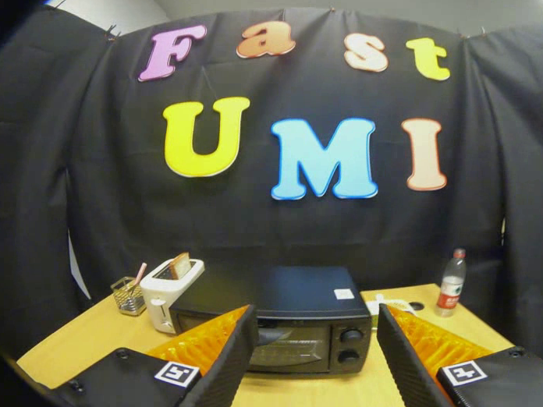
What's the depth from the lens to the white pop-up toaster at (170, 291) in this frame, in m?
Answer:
Around 0.480 meters.
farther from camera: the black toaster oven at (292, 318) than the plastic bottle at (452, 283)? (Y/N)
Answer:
N.
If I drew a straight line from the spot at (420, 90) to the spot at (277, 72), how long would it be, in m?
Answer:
Around 0.602 meters.
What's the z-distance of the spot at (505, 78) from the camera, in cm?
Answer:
Around 58.6 centimeters.
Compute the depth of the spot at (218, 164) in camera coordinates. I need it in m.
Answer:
Around 0.909 meters.
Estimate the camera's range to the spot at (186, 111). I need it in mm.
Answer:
Around 918 millimeters.
